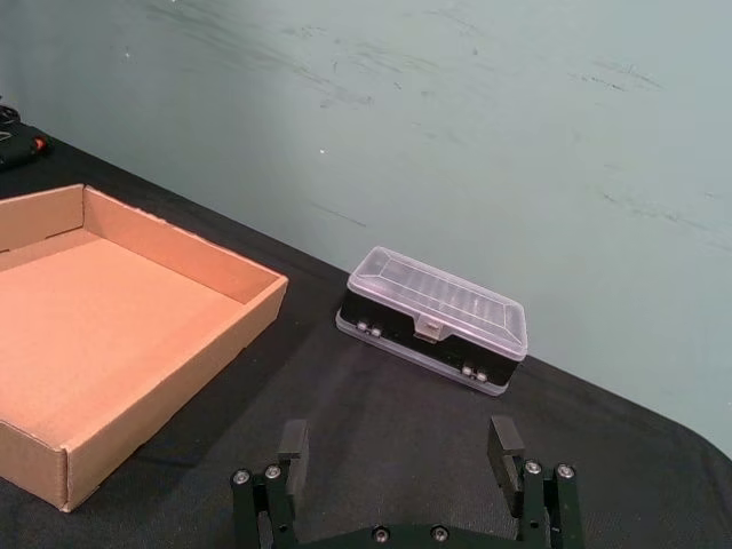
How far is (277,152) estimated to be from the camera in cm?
75.5

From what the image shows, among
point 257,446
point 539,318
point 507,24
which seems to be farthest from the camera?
point 539,318

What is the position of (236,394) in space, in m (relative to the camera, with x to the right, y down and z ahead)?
(-0.083, 0.076, 0.290)

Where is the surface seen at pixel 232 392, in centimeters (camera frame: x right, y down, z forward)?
(-8.5, 7.6, 29.0)

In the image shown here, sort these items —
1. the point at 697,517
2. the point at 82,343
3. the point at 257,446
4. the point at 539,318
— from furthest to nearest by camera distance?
the point at 539,318 > the point at 697,517 > the point at 82,343 > the point at 257,446

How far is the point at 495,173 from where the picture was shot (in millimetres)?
649

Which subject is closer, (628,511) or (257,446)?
(257,446)

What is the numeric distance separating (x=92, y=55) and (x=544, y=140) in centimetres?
80.1

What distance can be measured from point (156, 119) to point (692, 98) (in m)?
0.826

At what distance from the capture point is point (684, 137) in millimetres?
557

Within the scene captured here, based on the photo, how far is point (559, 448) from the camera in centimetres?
34.5

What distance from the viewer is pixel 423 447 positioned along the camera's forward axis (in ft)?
0.989

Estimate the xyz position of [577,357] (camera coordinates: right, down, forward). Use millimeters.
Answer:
(332, 129, 704)

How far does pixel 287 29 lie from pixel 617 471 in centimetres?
69.6

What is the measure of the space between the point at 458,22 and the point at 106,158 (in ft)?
2.312

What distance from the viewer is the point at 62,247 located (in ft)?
1.183

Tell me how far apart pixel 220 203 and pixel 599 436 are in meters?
0.704

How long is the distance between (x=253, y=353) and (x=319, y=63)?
1.699 feet

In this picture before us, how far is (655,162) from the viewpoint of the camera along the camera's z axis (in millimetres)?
577

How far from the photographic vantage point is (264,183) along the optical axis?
0.783 meters

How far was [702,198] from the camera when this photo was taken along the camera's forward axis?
57.2 cm

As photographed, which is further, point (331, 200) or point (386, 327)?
point (331, 200)

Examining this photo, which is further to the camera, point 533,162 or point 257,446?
point 533,162
